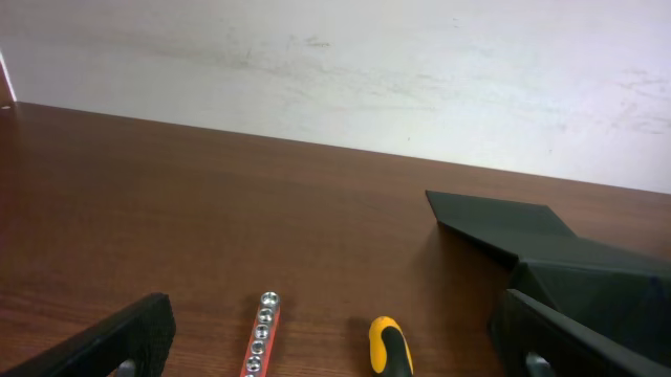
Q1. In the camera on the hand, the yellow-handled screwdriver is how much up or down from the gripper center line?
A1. Down: 5.5 inches

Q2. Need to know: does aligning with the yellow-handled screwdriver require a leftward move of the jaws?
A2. No

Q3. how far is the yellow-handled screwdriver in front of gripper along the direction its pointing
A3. 3.8 inches

